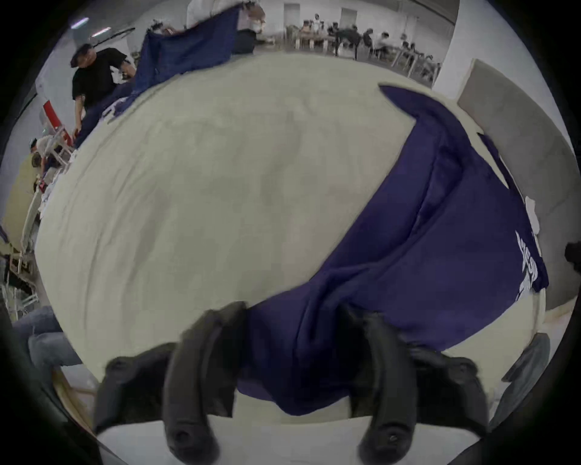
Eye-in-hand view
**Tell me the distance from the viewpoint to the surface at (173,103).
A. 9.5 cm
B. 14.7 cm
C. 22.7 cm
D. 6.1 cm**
C.

